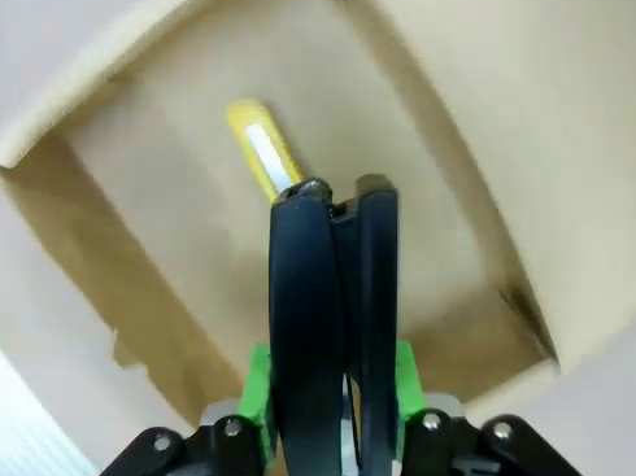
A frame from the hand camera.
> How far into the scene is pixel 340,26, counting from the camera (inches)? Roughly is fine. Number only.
10
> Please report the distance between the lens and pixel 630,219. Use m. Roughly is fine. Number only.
0.20
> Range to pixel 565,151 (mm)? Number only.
184
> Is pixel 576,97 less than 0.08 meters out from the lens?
no
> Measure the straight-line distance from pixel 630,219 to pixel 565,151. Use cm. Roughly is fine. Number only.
6
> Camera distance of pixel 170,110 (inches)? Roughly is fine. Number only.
10
